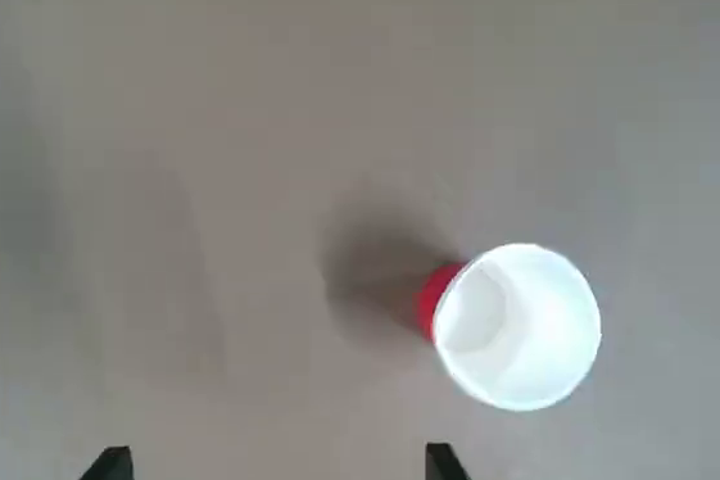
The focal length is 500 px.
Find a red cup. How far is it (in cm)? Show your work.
Pixel: (425, 309)
Endpoints: (421, 329), (449, 263)
Size in pixels = √((449 − 421)² + (329 − 263)²) = 72 px
Physical size ≈ 4.2 cm
Distance = focal length × physical size ÷ size in pixels = 500 × 4.2 ÷ 72 = 29.2 cm
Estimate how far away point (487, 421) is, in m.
0.30
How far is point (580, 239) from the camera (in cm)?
30.1
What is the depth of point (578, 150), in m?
0.30
